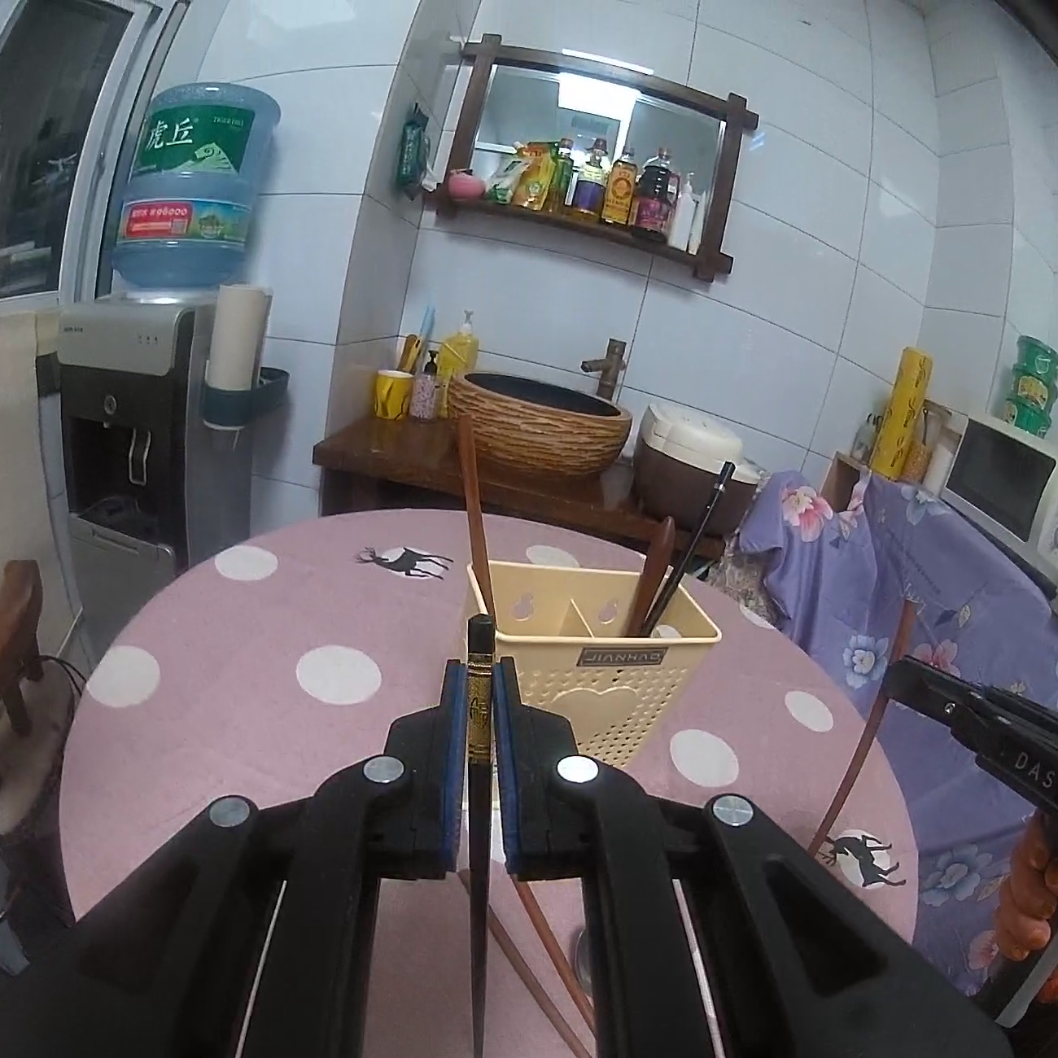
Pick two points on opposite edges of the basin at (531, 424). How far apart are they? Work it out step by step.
True size: about 34.7 cm
Opposite edges: (447, 404), (622, 447)
Size in the image = sqrt((622 - 447)^2 + (447 - 404)^2) = 180 px
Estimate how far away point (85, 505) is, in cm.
76.4
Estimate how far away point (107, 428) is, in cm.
69.5
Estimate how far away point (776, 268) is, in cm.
99.8
